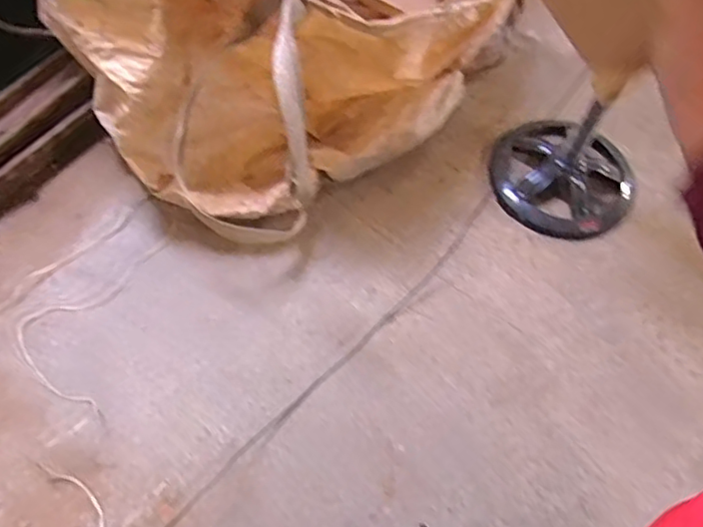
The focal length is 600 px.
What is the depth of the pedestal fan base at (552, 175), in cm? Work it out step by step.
Edge pixels: (499, 205), (622, 153)
True size: about 36.7 cm
Size in the image = sqrt((622 - 499)^2 + (205 - 153)^2) = 134 px
Depth = focal length * true size / size in the image = 600 * 36.7 / 134 = 164.3 cm
